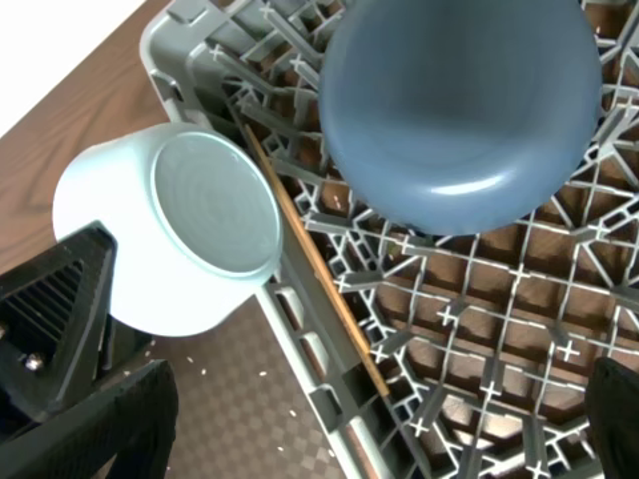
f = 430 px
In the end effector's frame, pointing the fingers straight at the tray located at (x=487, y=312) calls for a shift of 79 mm right and 121 mm down.
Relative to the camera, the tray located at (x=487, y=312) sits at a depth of 336 mm.
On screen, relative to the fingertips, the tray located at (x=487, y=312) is higher.
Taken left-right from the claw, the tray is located 79 mm right.
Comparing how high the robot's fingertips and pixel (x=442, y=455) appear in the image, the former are higher.
